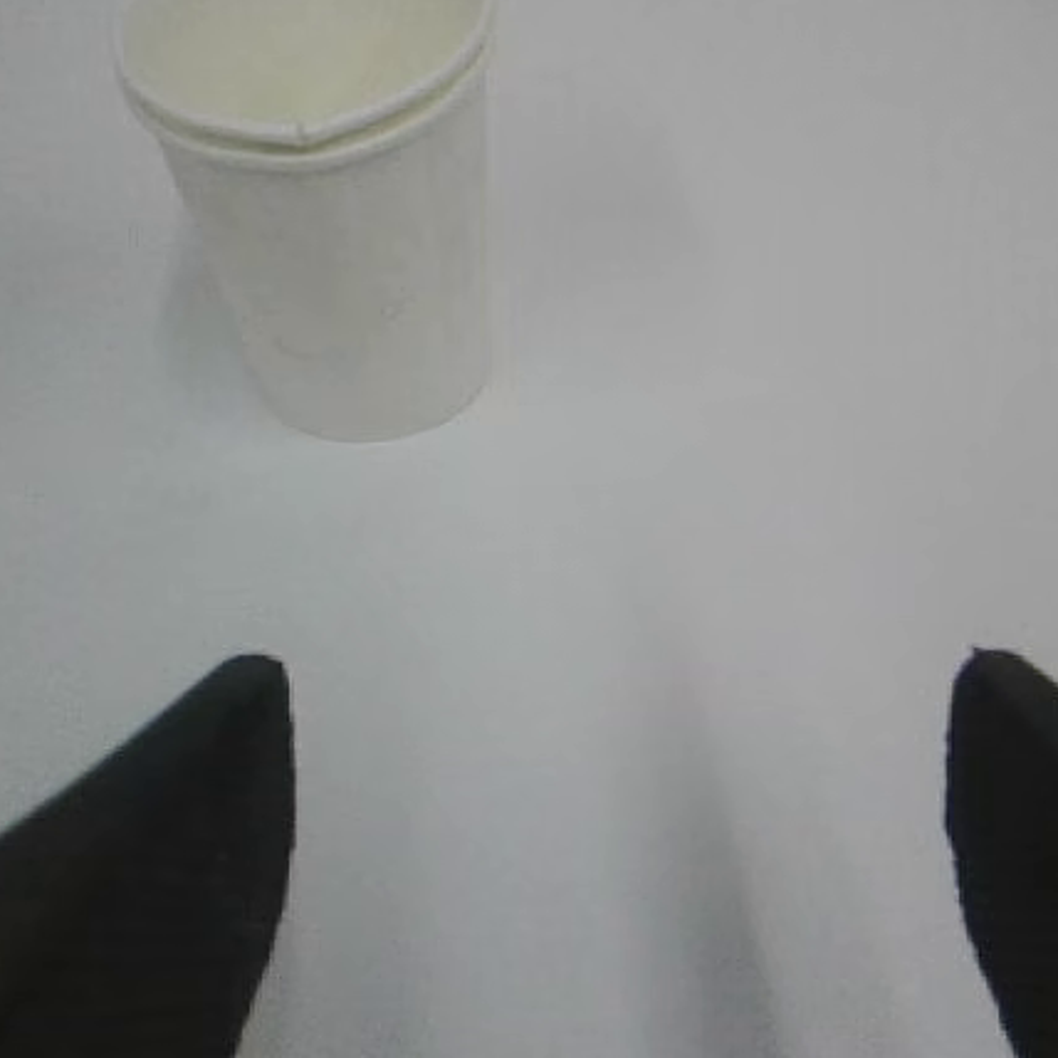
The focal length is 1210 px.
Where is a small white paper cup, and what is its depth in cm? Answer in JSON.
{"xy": [322, 179], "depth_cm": 20.1}
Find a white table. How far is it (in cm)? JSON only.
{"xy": [920, 317], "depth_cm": 29.1}
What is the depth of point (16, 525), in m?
0.25
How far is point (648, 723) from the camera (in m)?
0.22
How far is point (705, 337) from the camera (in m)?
0.29
